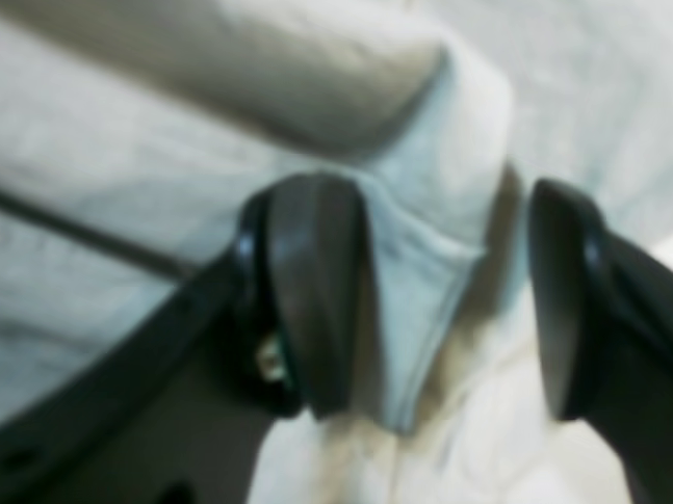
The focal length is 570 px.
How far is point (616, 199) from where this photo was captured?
115 millimetres

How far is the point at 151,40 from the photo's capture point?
11.7 centimetres

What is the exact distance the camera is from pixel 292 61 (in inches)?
4.55

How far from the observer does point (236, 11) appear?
11.5 centimetres

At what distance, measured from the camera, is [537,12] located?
0.117 meters

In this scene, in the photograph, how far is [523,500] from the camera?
0.467 ft

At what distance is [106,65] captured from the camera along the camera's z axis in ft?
0.393

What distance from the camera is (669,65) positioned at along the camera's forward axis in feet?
0.373
